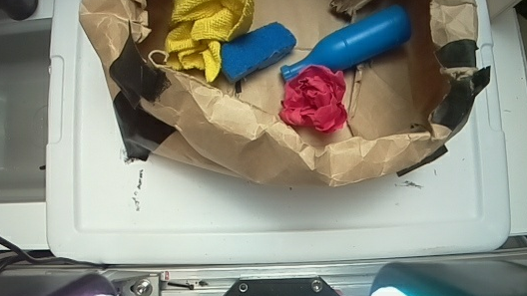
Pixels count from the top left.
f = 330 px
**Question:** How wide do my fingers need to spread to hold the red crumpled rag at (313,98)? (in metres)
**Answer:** approximately 0.048 m

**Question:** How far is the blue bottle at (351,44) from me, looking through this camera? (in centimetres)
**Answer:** approximately 26.3 cm

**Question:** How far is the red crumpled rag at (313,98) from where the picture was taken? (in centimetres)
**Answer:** approximately 25.3 cm

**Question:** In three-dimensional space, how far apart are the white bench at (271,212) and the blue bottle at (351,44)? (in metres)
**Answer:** approximately 0.153 m

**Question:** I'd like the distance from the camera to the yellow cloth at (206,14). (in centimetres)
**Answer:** approximately 25.2 cm

